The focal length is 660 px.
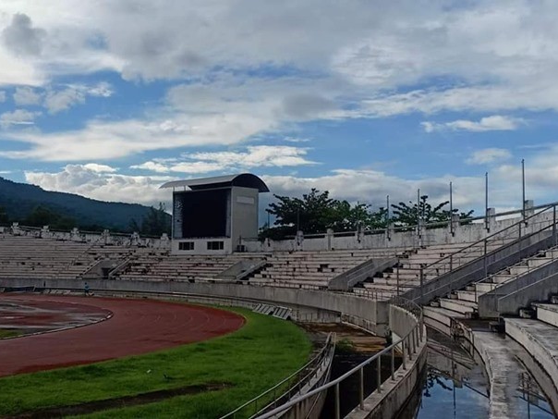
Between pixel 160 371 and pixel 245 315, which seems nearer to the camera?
pixel 160 371

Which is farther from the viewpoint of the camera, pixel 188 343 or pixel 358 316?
pixel 358 316

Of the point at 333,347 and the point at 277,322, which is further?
the point at 277,322

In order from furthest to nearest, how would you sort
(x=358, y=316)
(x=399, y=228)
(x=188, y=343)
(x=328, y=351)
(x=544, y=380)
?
1. (x=399, y=228)
2. (x=358, y=316)
3. (x=188, y=343)
4. (x=328, y=351)
5. (x=544, y=380)

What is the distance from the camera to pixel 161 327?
26.8 m

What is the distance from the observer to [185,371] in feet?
48.8

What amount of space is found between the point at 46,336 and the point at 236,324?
27.6ft

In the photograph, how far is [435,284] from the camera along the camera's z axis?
2597 centimetres

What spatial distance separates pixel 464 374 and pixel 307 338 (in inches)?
406

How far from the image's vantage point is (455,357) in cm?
1433

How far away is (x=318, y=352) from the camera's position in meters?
18.4

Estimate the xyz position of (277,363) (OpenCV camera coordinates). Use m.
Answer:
(-0.04, 3.80, 16.42)

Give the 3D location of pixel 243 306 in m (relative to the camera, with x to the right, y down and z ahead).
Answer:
(-2.11, 5.72, 39.11)

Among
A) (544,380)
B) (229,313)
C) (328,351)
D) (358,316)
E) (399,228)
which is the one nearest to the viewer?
(544,380)

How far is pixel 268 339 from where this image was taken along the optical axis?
2155 centimetres

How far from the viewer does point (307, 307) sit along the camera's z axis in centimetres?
3455

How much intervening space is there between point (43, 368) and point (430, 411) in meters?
9.84

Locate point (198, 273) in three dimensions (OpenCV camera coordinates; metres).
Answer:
(-6.11, 4.82, 49.80)

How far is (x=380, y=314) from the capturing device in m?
25.1

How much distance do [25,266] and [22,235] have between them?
12.3 meters

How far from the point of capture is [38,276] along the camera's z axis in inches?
2273

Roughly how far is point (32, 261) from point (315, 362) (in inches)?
2042

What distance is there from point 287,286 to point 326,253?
19.4 feet
